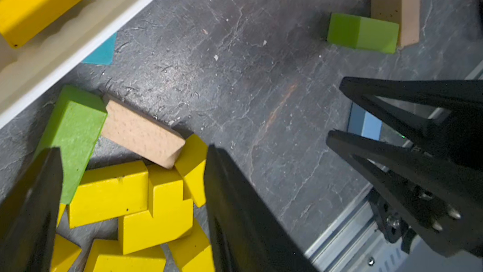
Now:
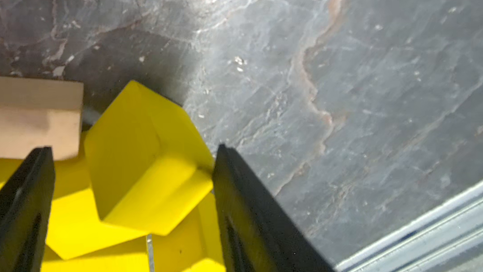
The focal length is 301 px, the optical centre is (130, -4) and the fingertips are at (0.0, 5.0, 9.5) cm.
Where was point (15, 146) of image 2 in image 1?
[155, 151]
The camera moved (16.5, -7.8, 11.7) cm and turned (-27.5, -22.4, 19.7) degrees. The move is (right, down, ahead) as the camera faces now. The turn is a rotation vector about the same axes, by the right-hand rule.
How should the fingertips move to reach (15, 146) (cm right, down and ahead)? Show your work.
In image 1: (155, 151)
Lens distortion: small
With the camera's turn undone = (155, 151) rotated by (27.5, 22.4, -19.7) degrees = (303, -33)
Shift in x = 303 - 15 = 288 px
Pixels from centre = 303 - 130 = 173 px
Depth = (focal length * move right - pixels from centre * move ahead) / shift = (301 * 16.5 - 173 * 11.7) / 288 = (4966.5 - 2024.1) / 288 = 2942.4 / 288 = 10.2 cm
Right of the camera ~ -3.9 cm
Down from the camera ~ 4.8 cm
From the fingertips = (right, down, depth) - fingertips = (-3.9, 4.8, 10.2) - (0.0, 5.0, 9.5) = (-3.9, -0.2, 0.7) cm
Would the fingertips close on that exact spot? maybe
